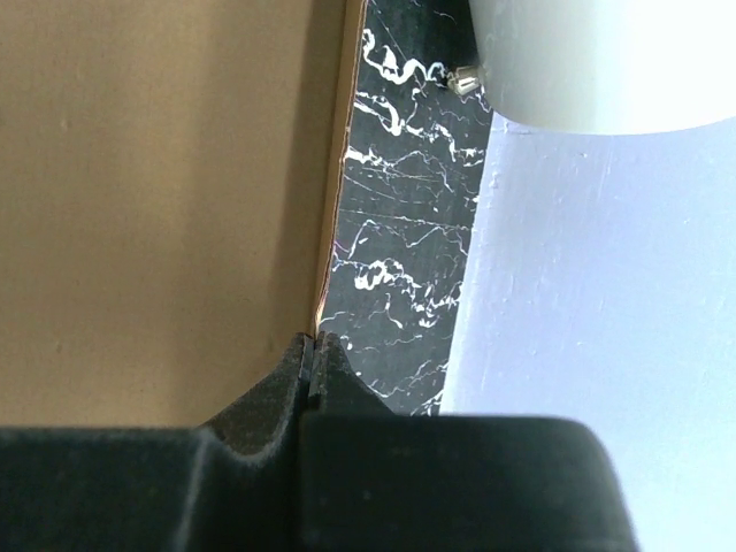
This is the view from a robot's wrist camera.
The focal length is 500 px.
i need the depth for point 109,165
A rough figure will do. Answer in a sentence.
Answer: Point 109,165 appears at a camera distance of 0.17m.
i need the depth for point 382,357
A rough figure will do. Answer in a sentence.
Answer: Point 382,357 appears at a camera distance of 0.47m.
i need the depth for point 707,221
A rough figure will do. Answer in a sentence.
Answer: Point 707,221 appears at a camera distance of 0.47m.
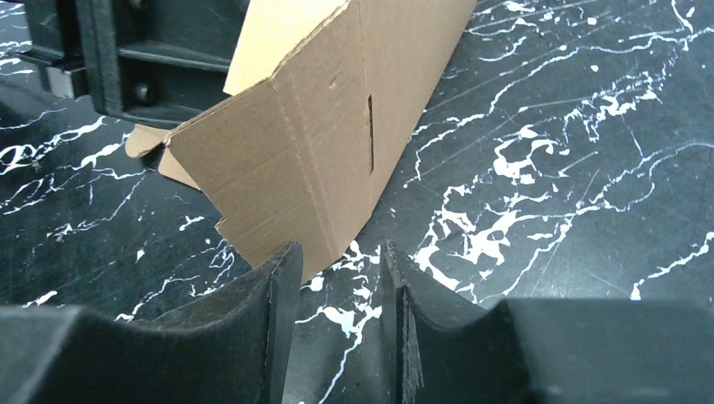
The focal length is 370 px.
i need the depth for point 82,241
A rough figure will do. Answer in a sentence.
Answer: Point 82,241 appears at a camera distance of 0.23m.
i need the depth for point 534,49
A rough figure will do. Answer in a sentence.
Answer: Point 534,49 appears at a camera distance of 0.26m.
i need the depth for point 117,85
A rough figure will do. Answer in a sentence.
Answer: Point 117,85 appears at a camera distance of 0.12m.
